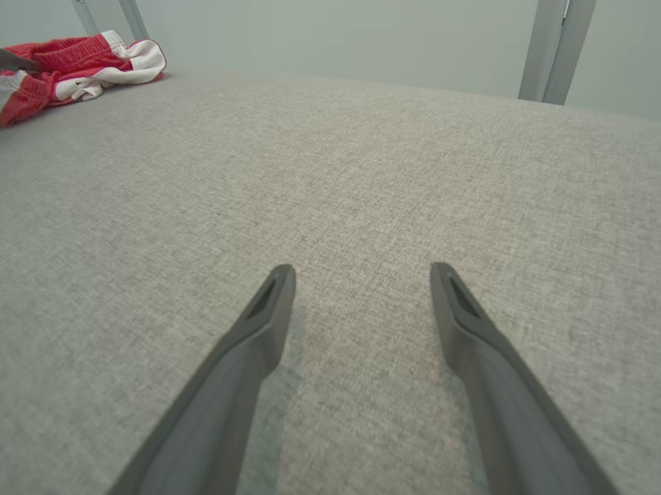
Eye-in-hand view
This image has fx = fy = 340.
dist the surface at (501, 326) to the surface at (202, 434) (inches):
3
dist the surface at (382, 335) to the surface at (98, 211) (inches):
6
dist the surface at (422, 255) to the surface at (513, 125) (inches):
5
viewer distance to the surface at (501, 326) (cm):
10
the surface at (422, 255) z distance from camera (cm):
13
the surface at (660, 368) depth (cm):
8
